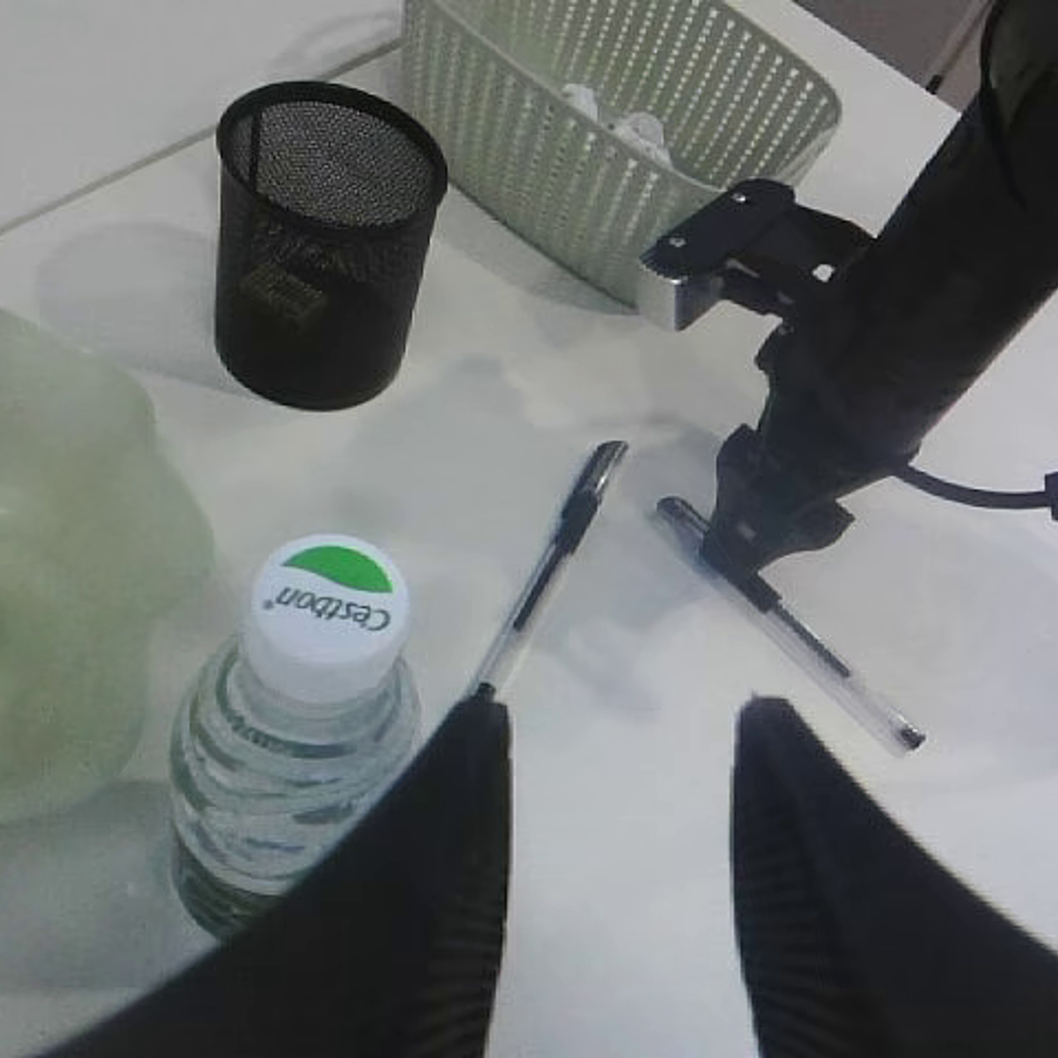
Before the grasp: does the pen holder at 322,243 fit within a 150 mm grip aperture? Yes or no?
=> Yes.
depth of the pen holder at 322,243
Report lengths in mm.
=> Maybe 394 mm.
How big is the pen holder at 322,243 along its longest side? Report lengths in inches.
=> About 5.1 in, I think.
